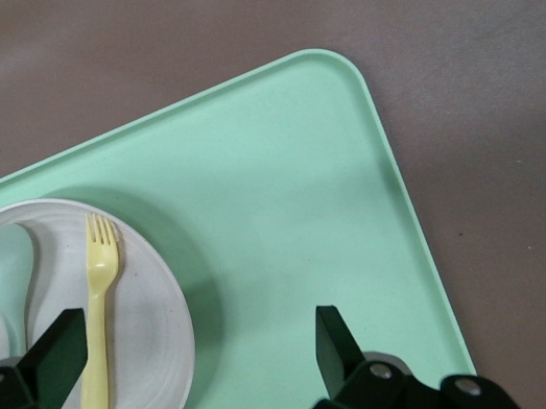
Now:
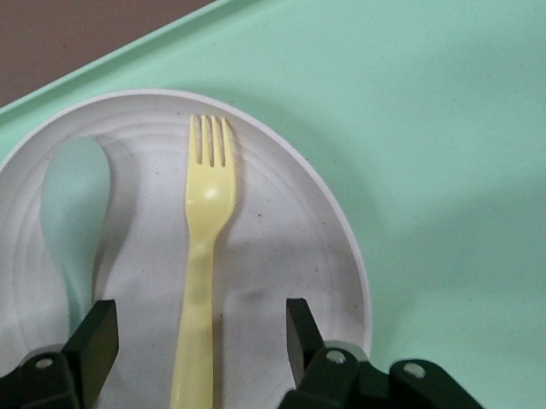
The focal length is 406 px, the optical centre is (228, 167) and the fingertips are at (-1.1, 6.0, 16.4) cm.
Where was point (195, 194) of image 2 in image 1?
[92, 262]
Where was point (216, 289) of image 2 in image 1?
[107, 324]
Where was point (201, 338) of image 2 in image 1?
[99, 356]
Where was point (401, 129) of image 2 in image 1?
[224, 220]
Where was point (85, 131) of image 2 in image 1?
[16, 218]
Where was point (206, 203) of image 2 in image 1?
[99, 269]
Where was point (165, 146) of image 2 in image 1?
[72, 228]
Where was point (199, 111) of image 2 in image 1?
[91, 211]
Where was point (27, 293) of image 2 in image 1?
out of view
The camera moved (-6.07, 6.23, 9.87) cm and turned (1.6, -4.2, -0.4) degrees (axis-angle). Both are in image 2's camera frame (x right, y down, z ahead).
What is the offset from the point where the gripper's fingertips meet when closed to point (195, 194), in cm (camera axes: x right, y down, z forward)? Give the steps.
In image 1: (92, 262)
Lens distortion: small
Without the rotation = (92, 262) rotated by (-1.6, 4.2, 0.4) degrees = (123, 271)
Parallax in y = 271 - 194 = 77 px
Pixels from centre = 271 - 167 = 104 px
Depth = (focal length * move down - pixels from centre * move ahead) / parallax = (406 * 6.23 - 104 * 9.87) / 77 = (2529.38 - 1026.48) / 77 = 1502.9 / 77 = 19.5 cm
Right of the camera = (x - centre x) * depth / focal length = (195 - 228) * 19.5 / 406 = -1.6 cm
Down from the camera = (y - centre y) * depth / focal length = (194 - 167) * 19.5 / 406 = 1.3 cm
From the fingertips = (right, down, depth) - fingertips = (-1.6, 1.3, 19.5) - (-1.1, 6.0, 16.4) = (-0.5, -4.7, 3.1) cm
Between the fingers? no
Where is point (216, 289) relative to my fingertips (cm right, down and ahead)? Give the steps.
In image 1: (107, 324)
Lens distortion: small
Without the rotation = (107, 324) rotated by (-1.6, 4.2, 0.4) degrees = (137, 333)
Parallax in x = 137 - 216 = -79 px
Pixels from centre = 137 - 228 = -91 px
Depth = (focal length * move right - pixels from centre * move ahead) / parallax = (406 * (-6.07) - (-91) * 9.87) / (-79) = (-2464.42 - (-898.17)) / (-79) = -1566.25 / (-79) = 19.8 cm
Right of the camera = (x - centre x) * depth / focal length = (216 - 228) * 19.8 / 406 = -0.6 cm
Down from the camera = (y - centre y) * depth / focal length = (289 - 167) * 19.8 / 406 = 5.9 cm
From the fingertips = (right, down, depth) - fingertips = (-0.6, 5.9, 19.8) - (-1.1, 6.0, 16.4) = (0.5, -0.1, 3.4) cm
Between the fingers? no
